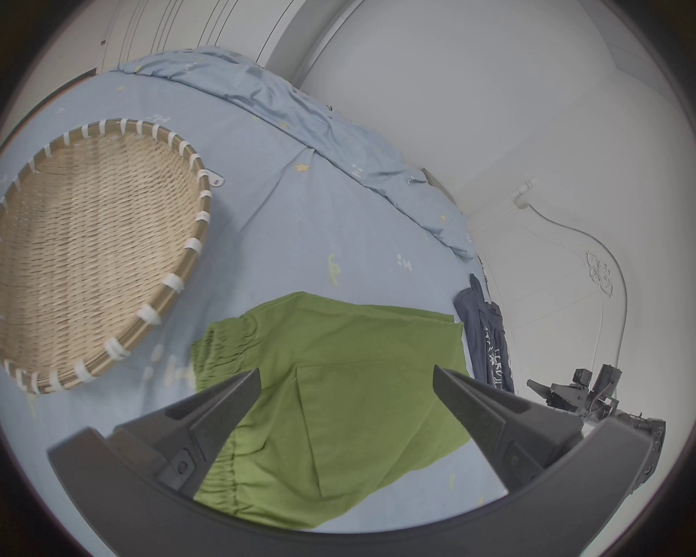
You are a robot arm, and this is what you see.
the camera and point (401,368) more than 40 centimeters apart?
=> no
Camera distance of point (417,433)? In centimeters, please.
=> ~19.1 centimeters
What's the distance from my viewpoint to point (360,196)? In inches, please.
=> ~17.3 inches
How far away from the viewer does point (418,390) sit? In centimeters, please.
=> ~22.1 centimeters
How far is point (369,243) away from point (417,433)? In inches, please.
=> ~12.9 inches
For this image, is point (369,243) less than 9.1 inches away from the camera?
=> no
